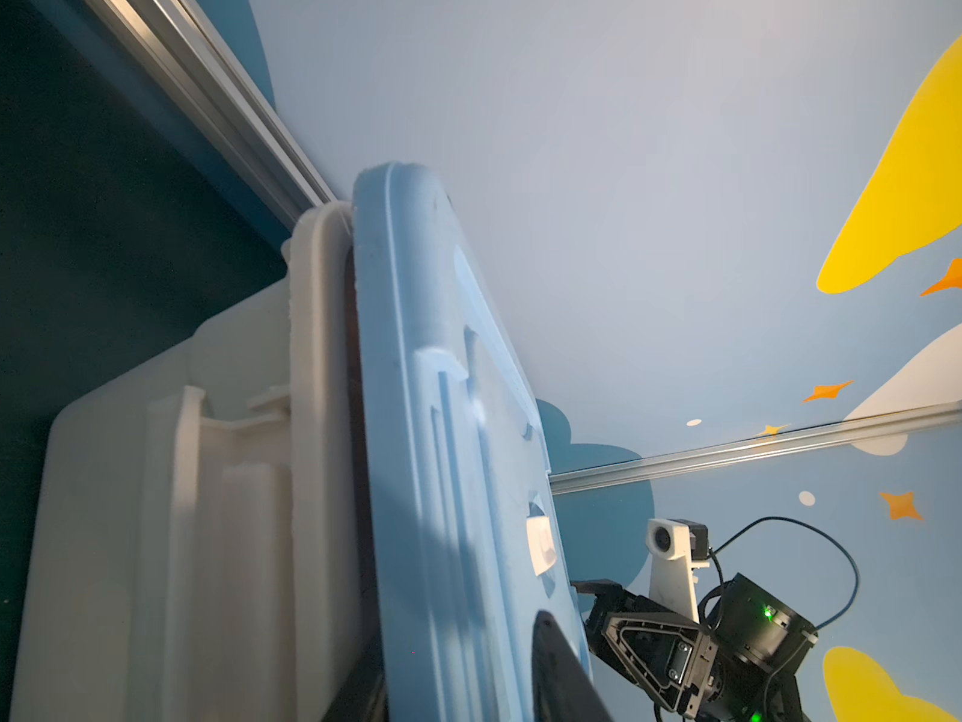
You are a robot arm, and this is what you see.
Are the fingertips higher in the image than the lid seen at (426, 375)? No.
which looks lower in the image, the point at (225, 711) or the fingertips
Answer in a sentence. The point at (225, 711) is lower in the image.
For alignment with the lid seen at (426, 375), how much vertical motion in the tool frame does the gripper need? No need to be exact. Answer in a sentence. The gripper's vertical error to the lid seen at (426, 375), expressed in its own frame, is 5 cm up.
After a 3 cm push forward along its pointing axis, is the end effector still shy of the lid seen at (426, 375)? No.
